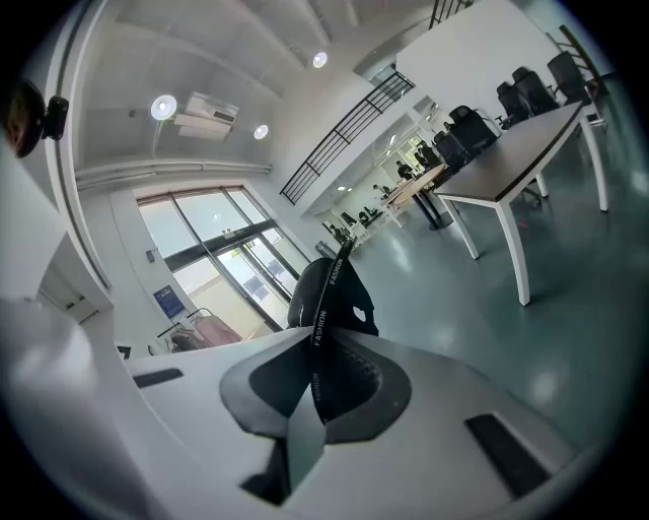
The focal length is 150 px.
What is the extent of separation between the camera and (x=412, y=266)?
6.452 feet

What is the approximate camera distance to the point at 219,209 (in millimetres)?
3608

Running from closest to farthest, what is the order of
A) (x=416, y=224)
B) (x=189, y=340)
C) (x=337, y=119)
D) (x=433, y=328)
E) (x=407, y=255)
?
1. (x=433, y=328)
2. (x=189, y=340)
3. (x=407, y=255)
4. (x=416, y=224)
5. (x=337, y=119)

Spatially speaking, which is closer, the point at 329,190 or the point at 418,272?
the point at 418,272

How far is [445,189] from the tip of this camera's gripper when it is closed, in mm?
1401

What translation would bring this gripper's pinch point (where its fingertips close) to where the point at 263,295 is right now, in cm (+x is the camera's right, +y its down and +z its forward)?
(-128.9, 81.4, 308.9)

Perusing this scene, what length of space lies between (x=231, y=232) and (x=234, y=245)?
355 mm

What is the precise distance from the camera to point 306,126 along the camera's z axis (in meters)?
4.35

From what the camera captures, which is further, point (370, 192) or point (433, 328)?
point (370, 192)

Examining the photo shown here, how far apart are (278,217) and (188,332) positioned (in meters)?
4.05

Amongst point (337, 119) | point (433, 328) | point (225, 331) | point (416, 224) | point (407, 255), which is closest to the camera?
point (433, 328)

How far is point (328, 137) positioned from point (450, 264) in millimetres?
5117

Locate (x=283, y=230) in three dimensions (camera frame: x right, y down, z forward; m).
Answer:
(-1.253, -0.824, 4.843)

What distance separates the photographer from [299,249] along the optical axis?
490.6cm

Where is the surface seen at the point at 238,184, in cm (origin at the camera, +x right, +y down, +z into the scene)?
(-280.2, -239.3, 453.0)

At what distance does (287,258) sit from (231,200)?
2428mm

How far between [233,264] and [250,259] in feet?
1.50

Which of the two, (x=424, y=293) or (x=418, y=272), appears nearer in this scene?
(x=424, y=293)

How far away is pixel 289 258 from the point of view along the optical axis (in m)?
4.41

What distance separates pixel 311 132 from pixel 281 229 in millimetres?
3490

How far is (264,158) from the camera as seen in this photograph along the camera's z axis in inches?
205.02

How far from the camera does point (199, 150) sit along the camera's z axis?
306.6 cm

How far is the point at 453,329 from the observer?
0.85m

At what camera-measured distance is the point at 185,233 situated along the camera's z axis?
101.51 inches

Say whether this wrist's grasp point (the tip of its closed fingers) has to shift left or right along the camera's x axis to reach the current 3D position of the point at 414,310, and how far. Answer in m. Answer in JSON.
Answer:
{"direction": "right", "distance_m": 0.917}

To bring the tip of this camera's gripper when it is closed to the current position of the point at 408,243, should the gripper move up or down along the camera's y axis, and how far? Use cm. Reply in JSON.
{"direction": "up", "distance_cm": 28.3}

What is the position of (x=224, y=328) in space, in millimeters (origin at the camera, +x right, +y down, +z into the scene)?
(-1300, 973, 1734)
